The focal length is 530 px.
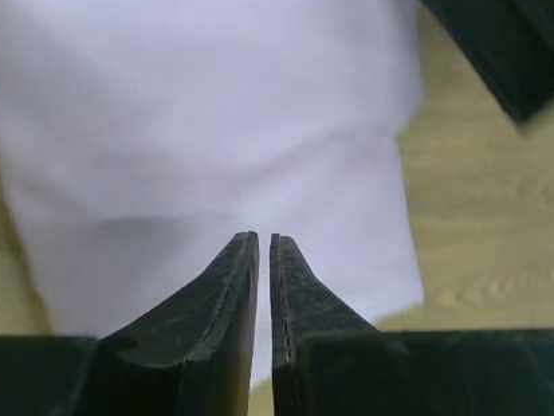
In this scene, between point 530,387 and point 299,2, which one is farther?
point 299,2

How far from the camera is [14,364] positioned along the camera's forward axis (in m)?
0.033

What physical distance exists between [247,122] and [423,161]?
0.421 ft

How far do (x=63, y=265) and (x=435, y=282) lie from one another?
0.731ft

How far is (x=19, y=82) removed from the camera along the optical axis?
0.160m

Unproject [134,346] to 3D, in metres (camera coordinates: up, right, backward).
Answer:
(-0.019, -0.019, -0.073)

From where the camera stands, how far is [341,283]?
0.807 ft

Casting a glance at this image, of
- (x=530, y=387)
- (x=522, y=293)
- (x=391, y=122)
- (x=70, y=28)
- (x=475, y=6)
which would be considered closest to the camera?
(x=530, y=387)

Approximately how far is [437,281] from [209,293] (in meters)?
0.255

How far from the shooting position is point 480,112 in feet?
1.024

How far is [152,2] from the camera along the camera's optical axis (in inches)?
6.83

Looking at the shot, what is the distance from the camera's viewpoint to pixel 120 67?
172mm

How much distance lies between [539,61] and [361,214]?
101 mm

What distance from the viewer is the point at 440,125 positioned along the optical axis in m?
0.293

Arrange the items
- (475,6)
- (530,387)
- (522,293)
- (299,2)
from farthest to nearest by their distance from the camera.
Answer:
(522,293)
(299,2)
(475,6)
(530,387)

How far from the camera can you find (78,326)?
190 mm

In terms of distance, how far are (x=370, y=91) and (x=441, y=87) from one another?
0.077m

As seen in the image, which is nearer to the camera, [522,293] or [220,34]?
[220,34]

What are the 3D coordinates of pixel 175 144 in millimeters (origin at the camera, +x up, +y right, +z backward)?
(23, -37, -189)

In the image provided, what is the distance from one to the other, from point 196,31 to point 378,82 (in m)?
0.087

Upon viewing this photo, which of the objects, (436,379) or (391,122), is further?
(391,122)

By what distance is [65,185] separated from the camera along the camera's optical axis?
17.4cm

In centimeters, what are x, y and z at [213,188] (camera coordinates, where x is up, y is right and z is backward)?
(0.8, -2.4, -20.2)
